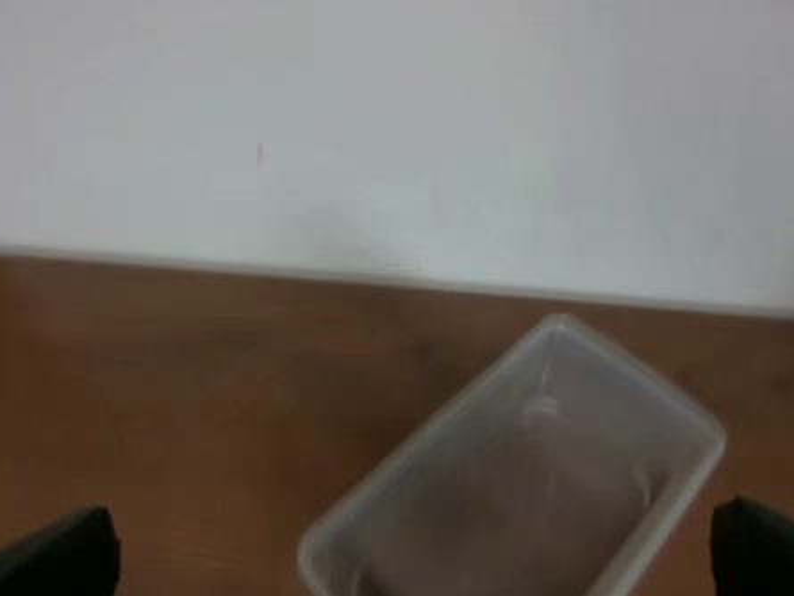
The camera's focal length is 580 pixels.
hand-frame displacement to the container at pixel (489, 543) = right: 5 centimeters, then down: 33 centimeters, then forward: 30 centimeters
